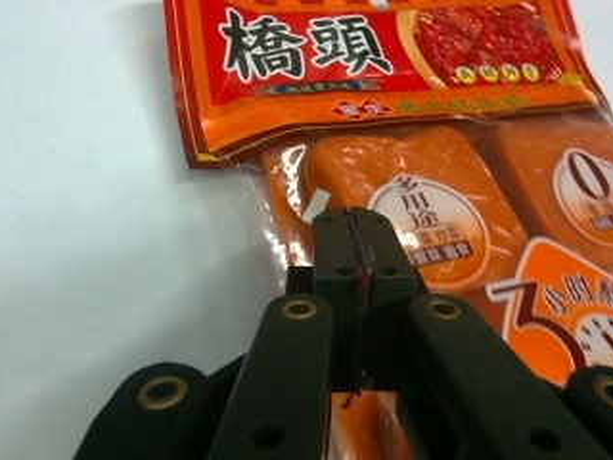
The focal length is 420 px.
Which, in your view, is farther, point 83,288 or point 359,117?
point 359,117

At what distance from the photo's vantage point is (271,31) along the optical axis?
15.4 centimetres

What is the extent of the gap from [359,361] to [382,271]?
0.058ft

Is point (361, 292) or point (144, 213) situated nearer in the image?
point (361, 292)

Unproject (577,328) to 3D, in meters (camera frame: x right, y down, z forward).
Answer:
(0.062, 0.022, 0.093)

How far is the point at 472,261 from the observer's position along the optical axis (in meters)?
0.098

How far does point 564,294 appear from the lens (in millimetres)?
97

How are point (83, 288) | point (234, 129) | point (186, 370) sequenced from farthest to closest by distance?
point (234, 129)
point (83, 288)
point (186, 370)

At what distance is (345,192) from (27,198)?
3.58 inches

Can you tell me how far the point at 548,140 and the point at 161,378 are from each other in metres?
0.136

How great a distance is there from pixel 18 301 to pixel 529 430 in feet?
0.376

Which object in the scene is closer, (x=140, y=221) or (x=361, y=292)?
(x=361, y=292)

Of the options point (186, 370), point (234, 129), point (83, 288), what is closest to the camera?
point (186, 370)

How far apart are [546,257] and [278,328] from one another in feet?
0.237

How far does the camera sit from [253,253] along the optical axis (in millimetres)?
109

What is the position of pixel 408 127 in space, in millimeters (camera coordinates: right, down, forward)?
(33, -33, 134)

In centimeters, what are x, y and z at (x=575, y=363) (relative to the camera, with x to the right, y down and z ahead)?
(5.9, 2.9, 9.0)

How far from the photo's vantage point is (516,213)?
112mm

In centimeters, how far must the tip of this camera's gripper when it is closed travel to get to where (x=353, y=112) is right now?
5.0

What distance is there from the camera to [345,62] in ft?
0.515

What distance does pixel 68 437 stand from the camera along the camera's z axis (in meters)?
0.093

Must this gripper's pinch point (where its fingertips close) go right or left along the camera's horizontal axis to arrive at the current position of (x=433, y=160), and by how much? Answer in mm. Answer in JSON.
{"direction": "right", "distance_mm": 27}

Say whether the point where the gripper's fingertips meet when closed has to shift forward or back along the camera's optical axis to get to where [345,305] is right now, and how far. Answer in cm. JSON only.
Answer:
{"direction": "back", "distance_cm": 3.6}

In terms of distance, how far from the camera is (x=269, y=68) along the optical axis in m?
0.149

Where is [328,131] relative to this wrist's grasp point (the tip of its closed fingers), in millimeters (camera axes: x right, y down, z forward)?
(-4, -37, 12)

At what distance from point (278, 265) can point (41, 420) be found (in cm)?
6.4

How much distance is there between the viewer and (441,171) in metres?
0.116
